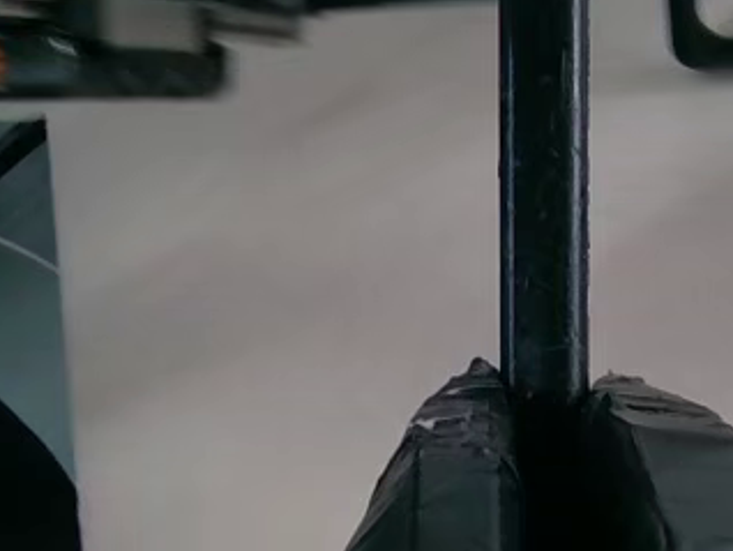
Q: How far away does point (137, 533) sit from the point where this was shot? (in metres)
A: approx. 0.261 m
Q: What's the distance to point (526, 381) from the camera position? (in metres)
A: approx. 0.089 m
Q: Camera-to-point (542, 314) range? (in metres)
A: approx. 0.089 m
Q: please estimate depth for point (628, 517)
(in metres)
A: approx. 0.067 m
